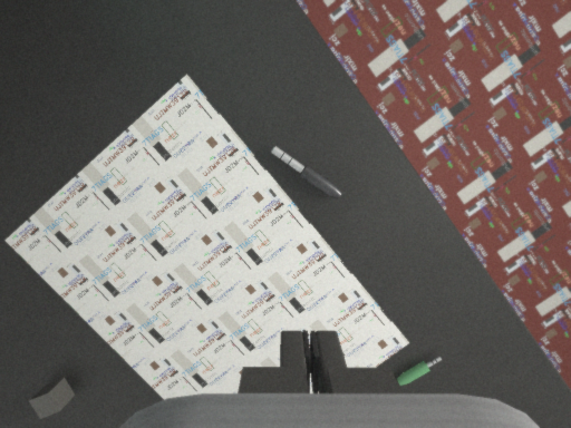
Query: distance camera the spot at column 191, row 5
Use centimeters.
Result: 23.4 cm.
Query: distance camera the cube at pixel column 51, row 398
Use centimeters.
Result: 26.5 cm.
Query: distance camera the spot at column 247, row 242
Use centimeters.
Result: 26.3 cm.
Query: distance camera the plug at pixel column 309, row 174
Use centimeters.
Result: 24.3 cm.
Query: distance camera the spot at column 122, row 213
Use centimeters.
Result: 25.9 cm.
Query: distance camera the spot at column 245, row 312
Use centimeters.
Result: 27.3 cm.
